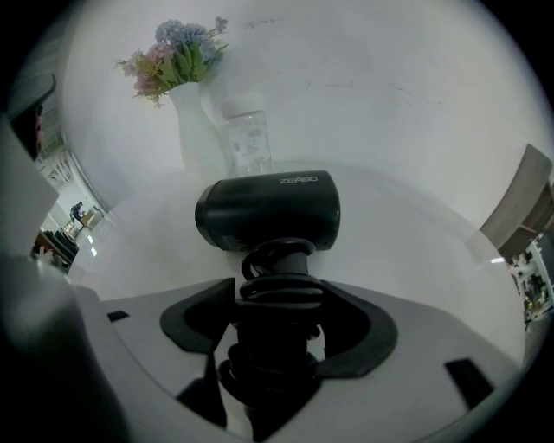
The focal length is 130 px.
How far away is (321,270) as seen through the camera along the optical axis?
0.482ft

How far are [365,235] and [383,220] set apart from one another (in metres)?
0.045

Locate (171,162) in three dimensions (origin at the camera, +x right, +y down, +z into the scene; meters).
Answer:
(-0.232, -0.125, 0.229)

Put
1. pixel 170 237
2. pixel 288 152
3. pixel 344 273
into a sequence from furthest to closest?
pixel 288 152, pixel 170 237, pixel 344 273

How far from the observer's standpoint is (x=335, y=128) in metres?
0.224

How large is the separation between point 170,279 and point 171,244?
2.28 inches

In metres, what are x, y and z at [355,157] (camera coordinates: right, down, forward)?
(0.174, -0.137, 0.252)

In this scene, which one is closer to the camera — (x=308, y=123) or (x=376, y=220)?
(x=376, y=220)

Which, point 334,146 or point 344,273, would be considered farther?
point 334,146

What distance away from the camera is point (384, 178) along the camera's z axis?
0.208 m

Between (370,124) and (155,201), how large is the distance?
47.5 centimetres

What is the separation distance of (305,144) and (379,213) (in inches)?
7.87

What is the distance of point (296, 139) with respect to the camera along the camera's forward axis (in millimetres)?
257

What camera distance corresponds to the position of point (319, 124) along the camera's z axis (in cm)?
22.5

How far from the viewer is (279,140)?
0.264 metres

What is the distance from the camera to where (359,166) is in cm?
23.1

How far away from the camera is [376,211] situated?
17.6 centimetres

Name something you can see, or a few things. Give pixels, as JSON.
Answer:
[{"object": "cord", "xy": [279, 290]}]
